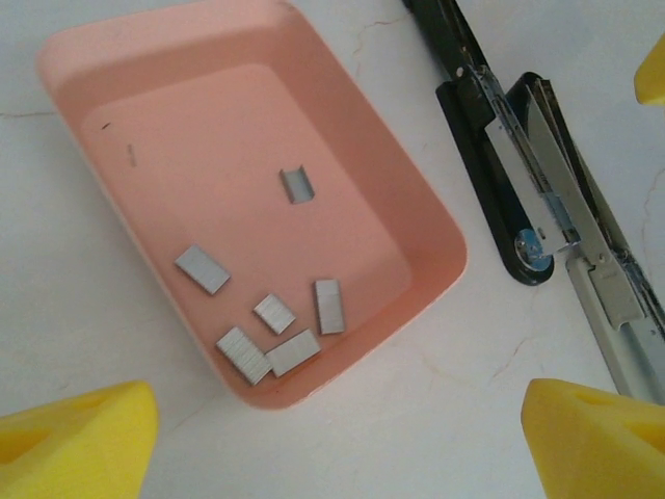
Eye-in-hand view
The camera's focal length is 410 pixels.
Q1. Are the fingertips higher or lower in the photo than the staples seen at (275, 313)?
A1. lower

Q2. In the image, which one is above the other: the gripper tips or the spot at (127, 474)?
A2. the gripper tips

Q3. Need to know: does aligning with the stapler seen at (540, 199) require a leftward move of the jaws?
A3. no

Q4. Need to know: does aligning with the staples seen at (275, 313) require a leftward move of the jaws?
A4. yes

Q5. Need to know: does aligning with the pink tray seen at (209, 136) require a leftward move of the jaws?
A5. yes

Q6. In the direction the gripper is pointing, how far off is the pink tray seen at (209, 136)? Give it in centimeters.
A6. 15.6 centimeters

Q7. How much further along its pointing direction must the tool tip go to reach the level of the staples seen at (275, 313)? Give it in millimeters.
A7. 92 millimeters

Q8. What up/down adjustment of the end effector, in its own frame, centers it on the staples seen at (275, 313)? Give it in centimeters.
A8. down 4.0 centimeters

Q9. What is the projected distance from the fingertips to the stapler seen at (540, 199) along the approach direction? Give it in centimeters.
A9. 16.4 centimeters

